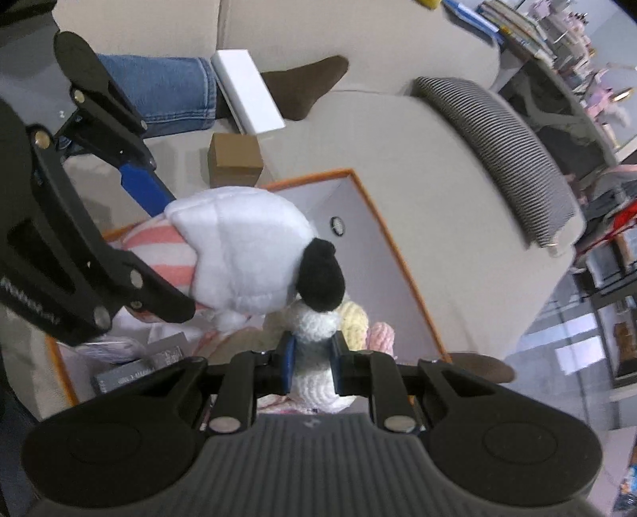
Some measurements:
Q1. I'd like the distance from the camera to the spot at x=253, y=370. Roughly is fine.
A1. Seen from the camera, the spot at x=253, y=370 lies at a depth of 8 centimeters.

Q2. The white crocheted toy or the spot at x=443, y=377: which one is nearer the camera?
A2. Looking at the white crocheted toy and the spot at x=443, y=377, what sits nearer the lens is the spot at x=443, y=377.

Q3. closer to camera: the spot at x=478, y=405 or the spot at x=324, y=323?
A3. For the spot at x=478, y=405 versus the spot at x=324, y=323, closer to the camera is the spot at x=478, y=405.

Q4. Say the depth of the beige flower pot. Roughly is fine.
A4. I can't tell, because I don't see any beige flower pot.

